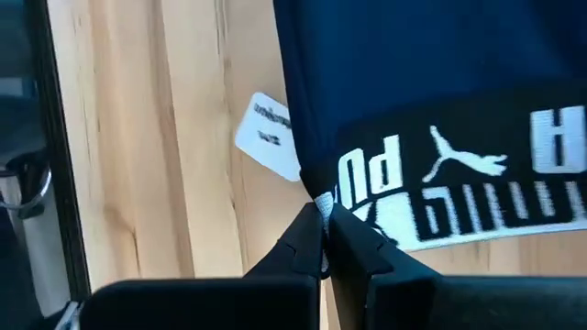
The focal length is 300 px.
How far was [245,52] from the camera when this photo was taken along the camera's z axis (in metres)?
0.173

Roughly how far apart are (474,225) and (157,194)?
0.191m

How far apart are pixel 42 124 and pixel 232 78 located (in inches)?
6.34

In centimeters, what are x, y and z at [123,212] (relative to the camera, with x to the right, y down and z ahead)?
(-12.4, 3.3, 21.0)

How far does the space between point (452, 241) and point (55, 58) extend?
0.287 m

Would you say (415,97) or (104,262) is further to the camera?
(104,262)

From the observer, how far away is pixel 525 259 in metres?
0.143

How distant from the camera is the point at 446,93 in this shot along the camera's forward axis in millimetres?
145

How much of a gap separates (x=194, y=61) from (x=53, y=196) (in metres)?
0.159

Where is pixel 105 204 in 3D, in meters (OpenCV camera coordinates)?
(-0.139, 0.028, 0.214)

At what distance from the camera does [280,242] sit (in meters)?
0.074

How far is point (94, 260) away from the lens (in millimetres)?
222

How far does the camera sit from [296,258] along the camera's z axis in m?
0.066

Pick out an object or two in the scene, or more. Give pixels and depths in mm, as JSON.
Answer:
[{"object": "white care tag", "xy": [267, 136], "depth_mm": 175}]

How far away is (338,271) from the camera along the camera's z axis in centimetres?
8.3

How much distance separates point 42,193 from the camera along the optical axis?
22.8 cm

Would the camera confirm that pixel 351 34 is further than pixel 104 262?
No
